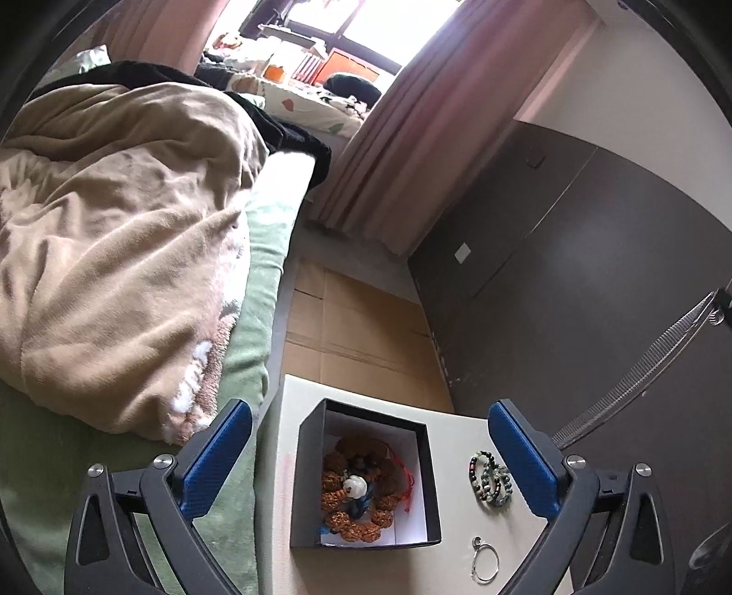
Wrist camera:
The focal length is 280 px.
Find how much deeper the surface at (x=416, y=179) is than the surface at (x=345, y=344) in this image. Report lengths in metres. No need to be exact. Answer: 0.42 m
Can you measure the surface at (x=373, y=122) to the surface at (x=407, y=418), in metres? No need to be exact. Answer: 1.34 m
I want to know how far the surface at (x=465, y=451) is from the surface at (x=366, y=466). Report lengths in metres. No need to be exact. Answer: 0.18 m
Say the depth of the surface at (x=465, y=451). Report lengths in metres. No need to be exact. Answer: 0.32 m
